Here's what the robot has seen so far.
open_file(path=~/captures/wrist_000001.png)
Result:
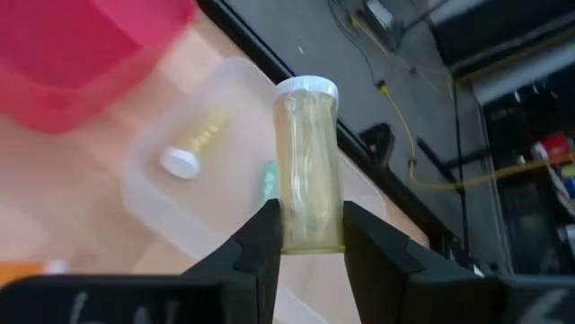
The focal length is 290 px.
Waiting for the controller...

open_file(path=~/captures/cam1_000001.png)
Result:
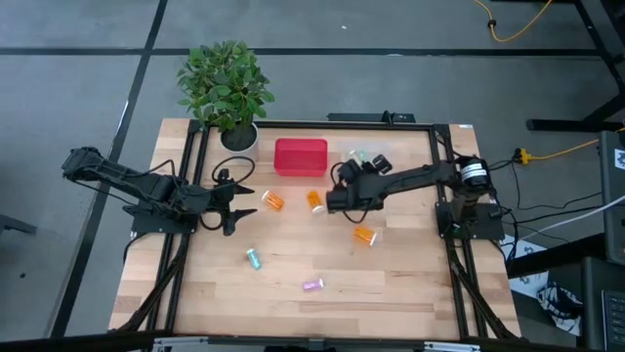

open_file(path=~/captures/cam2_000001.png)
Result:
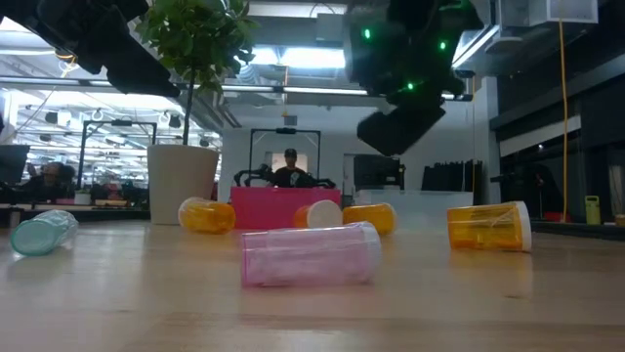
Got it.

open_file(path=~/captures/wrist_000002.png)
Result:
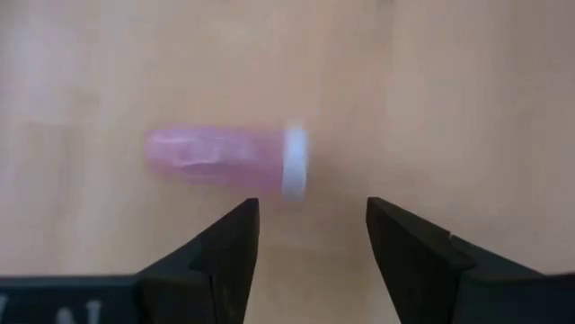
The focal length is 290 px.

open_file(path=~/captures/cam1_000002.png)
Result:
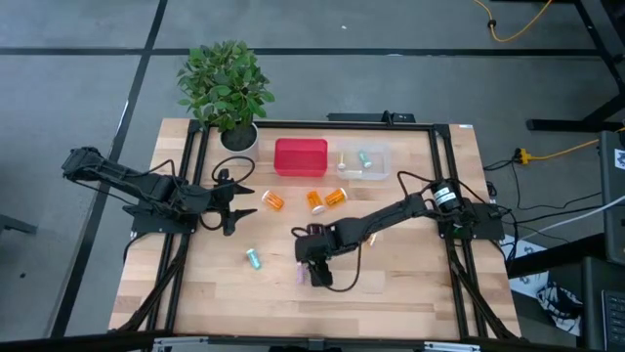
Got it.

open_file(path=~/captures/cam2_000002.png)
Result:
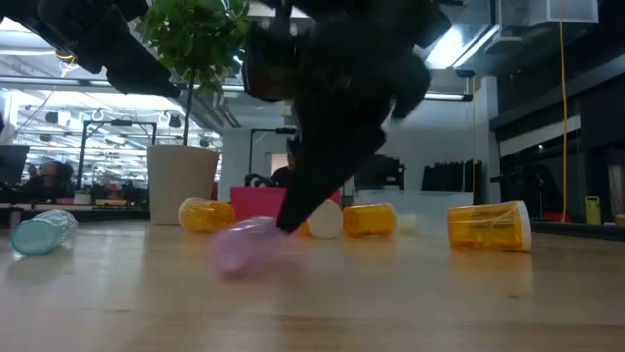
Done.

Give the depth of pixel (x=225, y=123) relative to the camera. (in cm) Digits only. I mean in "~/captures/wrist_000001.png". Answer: 27.9
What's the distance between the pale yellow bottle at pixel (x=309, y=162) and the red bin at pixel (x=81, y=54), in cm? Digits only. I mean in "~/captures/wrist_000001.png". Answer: 21.0
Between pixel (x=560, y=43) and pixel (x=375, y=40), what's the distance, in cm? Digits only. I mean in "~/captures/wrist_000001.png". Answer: 320.0
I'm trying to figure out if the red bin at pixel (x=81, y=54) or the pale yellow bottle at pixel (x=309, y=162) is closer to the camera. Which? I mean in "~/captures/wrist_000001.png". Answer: pale yellow bottle
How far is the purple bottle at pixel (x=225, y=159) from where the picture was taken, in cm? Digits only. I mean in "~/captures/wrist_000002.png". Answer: 13.6
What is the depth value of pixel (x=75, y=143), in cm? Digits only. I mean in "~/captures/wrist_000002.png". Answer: 14.5
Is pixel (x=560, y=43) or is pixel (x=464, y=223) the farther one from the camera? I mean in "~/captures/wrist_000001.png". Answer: pixel (x=560, y=43)
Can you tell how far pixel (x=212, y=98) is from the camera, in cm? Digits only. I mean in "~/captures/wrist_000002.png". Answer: 13.8
